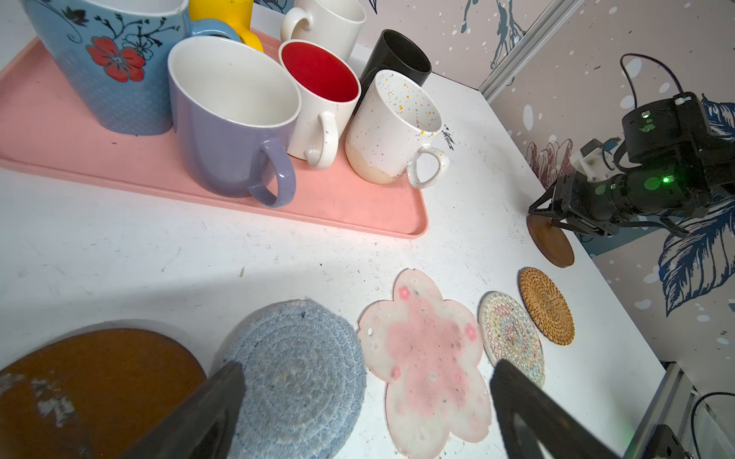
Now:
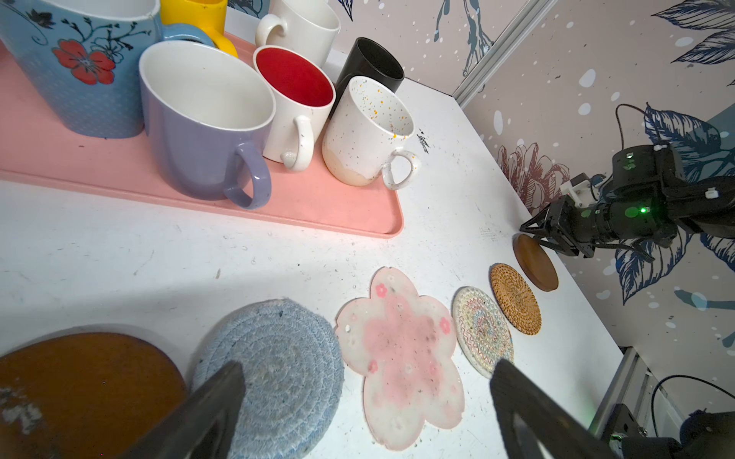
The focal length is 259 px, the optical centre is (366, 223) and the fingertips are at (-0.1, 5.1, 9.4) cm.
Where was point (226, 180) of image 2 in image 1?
[250, 178]
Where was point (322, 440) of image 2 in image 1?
[344, 447]
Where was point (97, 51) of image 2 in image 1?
[128, 48]
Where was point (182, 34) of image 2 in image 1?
[209, 29]
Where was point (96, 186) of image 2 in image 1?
[128, 183]
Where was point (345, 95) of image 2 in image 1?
[370, 89]
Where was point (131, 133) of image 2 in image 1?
[160, 130]
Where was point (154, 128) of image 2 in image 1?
[182, 125]
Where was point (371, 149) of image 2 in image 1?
[397, 146]
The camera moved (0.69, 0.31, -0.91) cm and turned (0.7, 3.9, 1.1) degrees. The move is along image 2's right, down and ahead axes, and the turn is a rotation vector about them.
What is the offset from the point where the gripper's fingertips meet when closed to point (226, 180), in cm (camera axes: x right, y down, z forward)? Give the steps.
Match in image 1: (250, 178)
Lens distortion: small
Corrected for the turn = (250, 178) rotated by (-0.7, -3.9, -1.1) degrees = (228, 182)
Parallax in x = 228 - 226 = 2 px, too small to triangulate
Depth by eye: about 21.4 cm
Right of the camera: about -11.6 cm
Down from the camera: about -3.3 cm
From the fingertips = (right, down, depth) - fingertips = (-11.6, -3.3, 21.4) - (-0.1, 5.1, 9.4) = (-11.5, -8.4, 12.0) cm
If I closed now, would that point be between the fingertips? no
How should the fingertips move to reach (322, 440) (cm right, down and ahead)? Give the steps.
Match in image 1: (344, 447)
Lens distortion: small
Corrected for the turn = (344, 447) rotated by (-0.7, -3.9, -1.1) degrees = (330, 455)
Parallax in y = 455 - 440 = 15 px
Pixels from centre = 455 - 223 = 232 px
Depth = (focal length * move down - pixels from centre * move ahead) / parallax = (259 * 0.31 - 232 * (-0.91)) / 15 = (80.29 - (-211.12)) / 15 = 291.41 / 15 = 19.4 cm
Right of the camera: about -3.2 cm
Down from the camera: about 15.2 cm
From the fingertips = (right, down, depth) - fingertips = (-3.2, 15.2, 19.4) - (-0.1, 5.1, 9.4) = (-3.1, 10.1, 10.0) cm
If I closed now, would that point be between the fingertips? no
